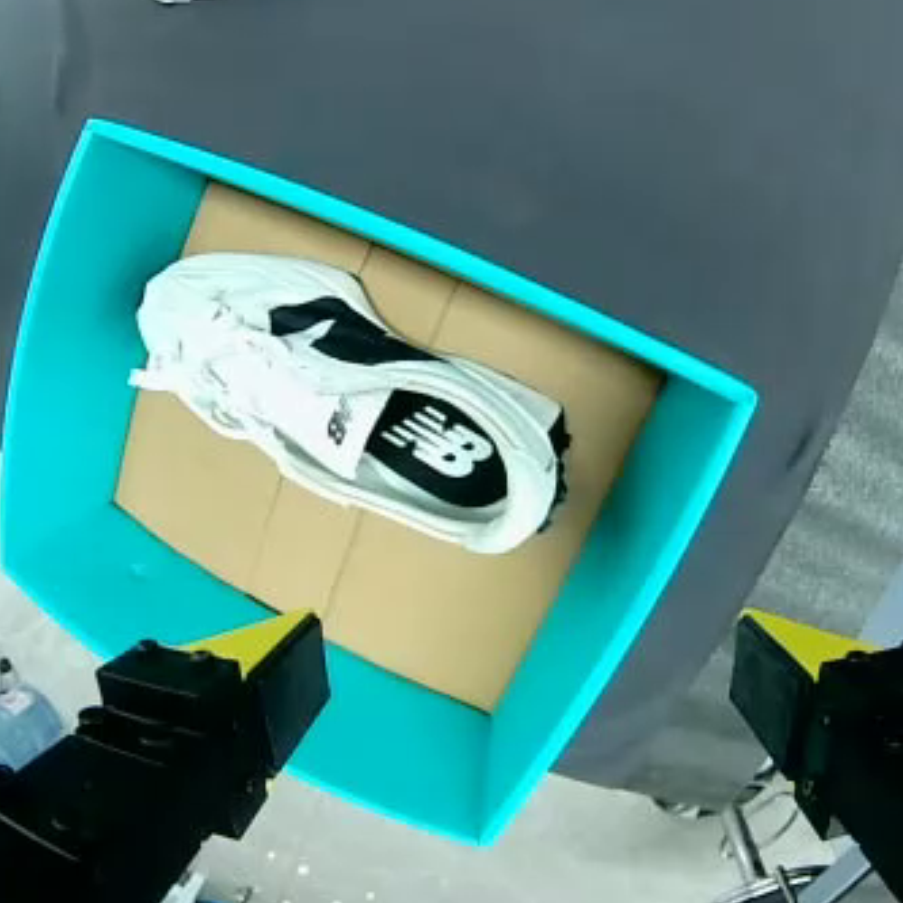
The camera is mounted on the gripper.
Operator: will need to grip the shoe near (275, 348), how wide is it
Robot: 9.2 centimeters
